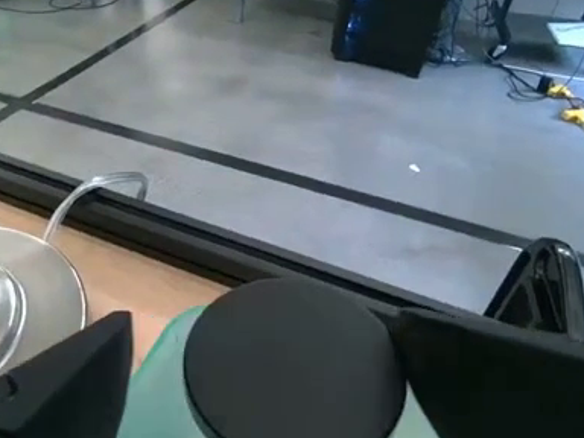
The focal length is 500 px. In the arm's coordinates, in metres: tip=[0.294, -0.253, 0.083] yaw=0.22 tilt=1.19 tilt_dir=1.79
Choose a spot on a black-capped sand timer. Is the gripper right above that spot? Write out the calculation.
Black-capped sand timer: at (292, 373)
Spot straight below the gripper: (272, 333)
Offset right in the image ≈ 0.004 m
Offset up in the image ≈ -0.011 m
Image right, in the arm's axes = (cos(yaw), sin(yaw)) = (cos(0.22), sin(0.22)) = (0.976, 0.218)
Image up, in the arm's axes = (-sin(yaw), cos(yaw)) = (-0.218, 0.976)
Move = offset right × image right + offset up × image up = 0.004 × (0.976, 0.218) + (-0.011) × (-0.218, 0.976) = (0.006, -0.010) m
Goal = tip + move = (0.294, -0.253) + (0.006, -0.010) = (0.300, -0.263) m
Distance to move = √(0.006² + (-0.010)²) = 0.012 m
Lined up (within 0.02 m)? 0.012 < 0.02, so yes
